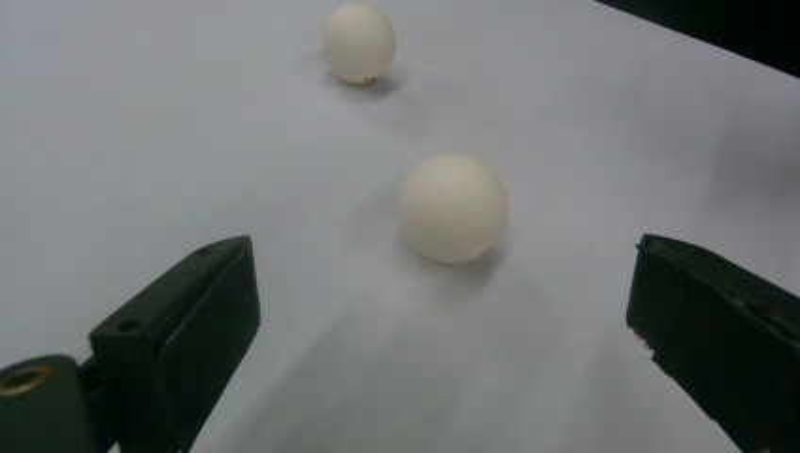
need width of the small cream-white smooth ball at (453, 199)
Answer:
0.037 meters
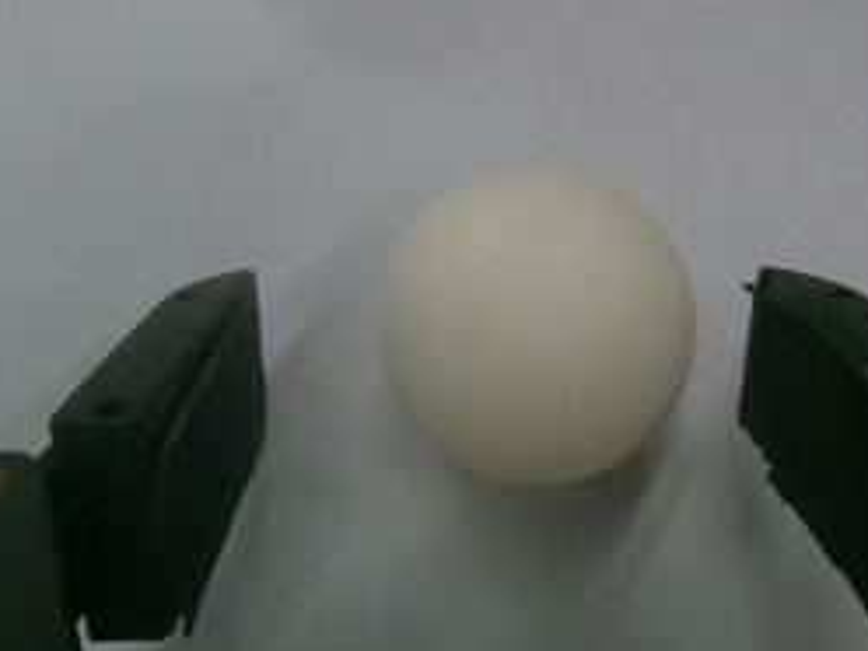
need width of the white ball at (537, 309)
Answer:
0.037 meters
